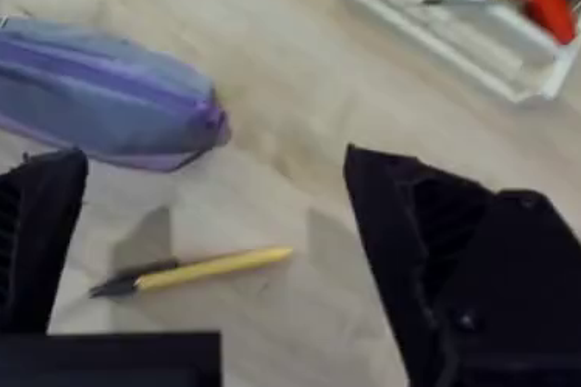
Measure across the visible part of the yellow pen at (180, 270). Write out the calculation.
Real span ≈ 14.1 cm
Opposite edges: (91, 290), (286, 248)
Apparent span = √((286 - 91)² + (290 - 248)²) = 199 px
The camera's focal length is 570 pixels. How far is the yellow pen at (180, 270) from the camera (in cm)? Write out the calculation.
Depth = focal length × real span / apparent span = 570 × 14.1 / 199 = 40.4 cm
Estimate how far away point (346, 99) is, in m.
0.447
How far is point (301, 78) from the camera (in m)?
0.447
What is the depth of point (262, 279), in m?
0.411
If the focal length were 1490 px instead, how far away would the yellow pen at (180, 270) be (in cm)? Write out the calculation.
Depth = focal length × real span / apparent span = 1490 × 14.1 / 199 = 105.6 cm
